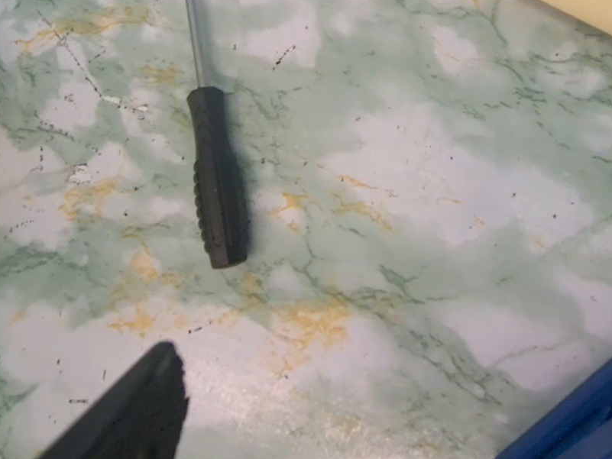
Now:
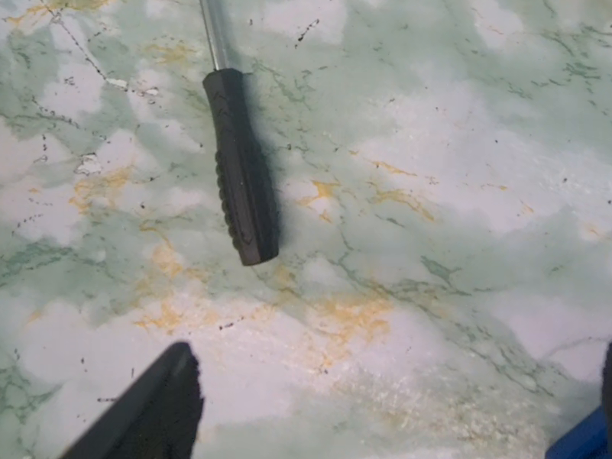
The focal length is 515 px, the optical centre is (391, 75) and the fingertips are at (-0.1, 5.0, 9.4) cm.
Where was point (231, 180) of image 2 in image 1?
[206, 188]
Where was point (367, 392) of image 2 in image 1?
[324, 397]
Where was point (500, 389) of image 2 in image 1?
[451, 397]
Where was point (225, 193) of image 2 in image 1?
[200, 200]
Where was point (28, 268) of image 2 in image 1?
[16, 271]
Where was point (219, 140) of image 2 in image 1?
[198, 151]
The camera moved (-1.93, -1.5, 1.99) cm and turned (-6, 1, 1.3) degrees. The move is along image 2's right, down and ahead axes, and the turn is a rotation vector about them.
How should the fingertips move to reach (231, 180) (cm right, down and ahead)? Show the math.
Match in image 1: (206, 188)
Lens distortion: small
With the camera's turn undone = (206, 188) rotated by (6, -1, -1.3) degrees = (201, 137)
Disparity in y = 137 - 180 = -43 px
Pixels from centre = 137 - 75 = 62 px
Depth = (focal length * move down - pixels from centre * move ahead) / disparity = (515 * (-1.5) - 62 * 1.99) / (-43) = (-772.5 - 123.38) / (-43) = -895.88 / (-43) = 20.8 cm
Right of the camera: about -6.5 cm
Down from the camera: about 4.0 cm
Offset = (right, down, depth) - fingertips = (-6.5, 4.0, 20.8) - (-0.1, 5.0, 9.4) = (-6.4, -1.0, 11.4) cm
Would the fingertips close on that exact spot? no
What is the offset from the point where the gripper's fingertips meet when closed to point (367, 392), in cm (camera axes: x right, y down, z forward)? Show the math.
Match in image 1: (324, 397)
Lens distortion: small
With the camera's turn undone = (324, 397) rotated by (6, -1, -1.3) degrees = (325, 328)
Disparity in y = 328 - 392 = -64 px
Pixels from centre = 328 - 75 = 253 px
Depth = (focal length * move down - pixels from centre * move ahead) / disparity = (515 * (-1.5) - 253 * 1.99) / (-64) = (-772.5 - 503.47) / (-64) = -1275.97 / (-64) = 19.9 cm
Right of the camera: about -1.0 cm
Down from the camera: about 11.5 cm
Offset = (right, down, depth) - fingertips = (-1.0, 11.5, 19.9) - (-0.1, 5.0, 9.4) = (-0.9, 6.5, 10.5) cm
Would the fingertips close on that exact spot? no
